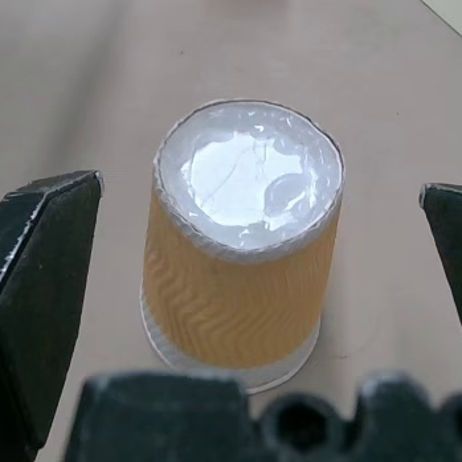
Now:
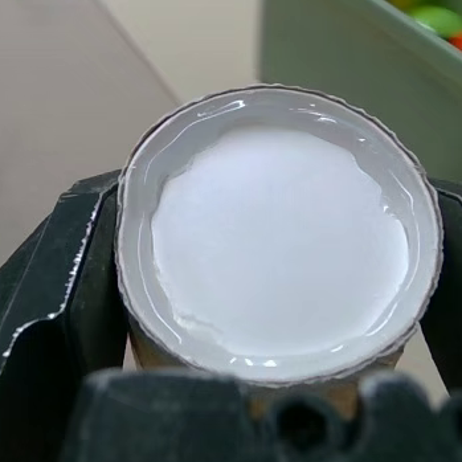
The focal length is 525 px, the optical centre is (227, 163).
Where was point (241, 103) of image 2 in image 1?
moved
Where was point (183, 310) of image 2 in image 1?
moved
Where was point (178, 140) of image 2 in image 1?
moved
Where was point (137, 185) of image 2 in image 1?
moved
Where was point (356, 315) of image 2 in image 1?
moved
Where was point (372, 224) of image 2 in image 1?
moved
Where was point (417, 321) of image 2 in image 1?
on the gripper
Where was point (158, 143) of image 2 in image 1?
moved
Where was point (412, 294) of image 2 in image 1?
moved
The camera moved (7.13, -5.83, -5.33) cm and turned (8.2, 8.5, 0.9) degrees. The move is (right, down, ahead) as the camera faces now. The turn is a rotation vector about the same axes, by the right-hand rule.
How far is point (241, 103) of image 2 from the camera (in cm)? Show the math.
Match in image 1: it moved, so can't triangulate
Depth by eye ≈ 9.3 cm
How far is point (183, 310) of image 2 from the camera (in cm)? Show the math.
Match in image 1: it moved, so can't triangulate
Depth by eye ≈ 7.4 cm
